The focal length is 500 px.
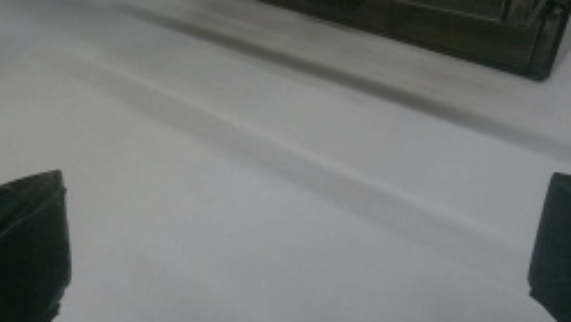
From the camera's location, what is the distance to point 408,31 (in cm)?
27.1

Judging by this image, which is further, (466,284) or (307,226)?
(307,226)

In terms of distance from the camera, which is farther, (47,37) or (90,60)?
(47,37)

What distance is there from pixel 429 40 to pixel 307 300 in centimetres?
16.0

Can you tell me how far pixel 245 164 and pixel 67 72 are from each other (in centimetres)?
14.1

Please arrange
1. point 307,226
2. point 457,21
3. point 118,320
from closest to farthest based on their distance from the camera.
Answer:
point 118,320 < point 307,226 < point 457,21

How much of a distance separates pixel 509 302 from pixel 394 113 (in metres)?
0.100

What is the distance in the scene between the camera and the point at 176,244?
7.55 inches

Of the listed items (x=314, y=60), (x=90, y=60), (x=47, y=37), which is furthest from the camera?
(x=47, y=37)

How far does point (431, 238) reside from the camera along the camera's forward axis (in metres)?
0.185

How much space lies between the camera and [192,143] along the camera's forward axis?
234mm

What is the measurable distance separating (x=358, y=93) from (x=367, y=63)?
2.6 cm

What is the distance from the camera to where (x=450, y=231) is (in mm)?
187

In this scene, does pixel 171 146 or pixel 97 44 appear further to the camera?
pixel 97 44

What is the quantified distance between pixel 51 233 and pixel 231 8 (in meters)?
0.273

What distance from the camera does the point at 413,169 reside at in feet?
0.689

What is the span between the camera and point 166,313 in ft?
0.560

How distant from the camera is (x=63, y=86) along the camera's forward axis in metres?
0.279

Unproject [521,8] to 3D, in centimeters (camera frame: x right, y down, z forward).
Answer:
(7.3, -4.7, 16.1)

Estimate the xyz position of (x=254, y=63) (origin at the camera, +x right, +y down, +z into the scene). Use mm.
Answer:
(-18, -54, 277)

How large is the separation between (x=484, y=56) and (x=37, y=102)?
0.236 metres

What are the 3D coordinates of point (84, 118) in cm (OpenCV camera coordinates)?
(-10.5, -2.2, 25.5)

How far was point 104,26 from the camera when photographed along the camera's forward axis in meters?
0.325
